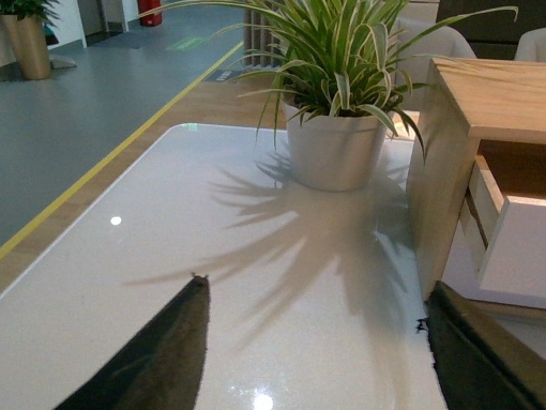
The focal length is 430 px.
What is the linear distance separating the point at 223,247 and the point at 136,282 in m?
0.117

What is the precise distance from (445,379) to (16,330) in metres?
0.475

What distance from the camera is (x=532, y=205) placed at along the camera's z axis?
277 mm

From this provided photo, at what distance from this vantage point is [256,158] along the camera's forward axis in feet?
2.575

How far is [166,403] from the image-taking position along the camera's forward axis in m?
0.074

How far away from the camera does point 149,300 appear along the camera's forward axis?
18.97 inches

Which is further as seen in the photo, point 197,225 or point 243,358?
point 197,225

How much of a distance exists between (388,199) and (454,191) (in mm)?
281

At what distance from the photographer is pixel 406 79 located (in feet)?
1.820

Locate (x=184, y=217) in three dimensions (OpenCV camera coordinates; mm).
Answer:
(-128, 19, 624)

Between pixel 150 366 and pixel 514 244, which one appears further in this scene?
pixel 514 244

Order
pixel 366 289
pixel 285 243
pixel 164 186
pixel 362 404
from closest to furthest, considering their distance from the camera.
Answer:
pixel 362 404 → pixel 366 289 → pixel 285 243 → pixel 164 186

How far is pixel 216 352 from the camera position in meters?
0.420

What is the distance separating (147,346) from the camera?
75mm

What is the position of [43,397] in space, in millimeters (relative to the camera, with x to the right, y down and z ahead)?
(-203, 171, 378)

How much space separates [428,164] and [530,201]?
9.45 inches

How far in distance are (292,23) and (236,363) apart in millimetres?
442

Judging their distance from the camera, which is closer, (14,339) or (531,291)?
(531,291)

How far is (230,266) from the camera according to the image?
1.751 feet

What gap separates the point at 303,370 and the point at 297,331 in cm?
4.9

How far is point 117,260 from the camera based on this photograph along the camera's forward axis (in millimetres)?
540

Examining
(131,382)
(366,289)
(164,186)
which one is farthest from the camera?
(164,186)

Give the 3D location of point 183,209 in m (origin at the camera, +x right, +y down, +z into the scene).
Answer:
(-0.134, 0.006, 0.643)
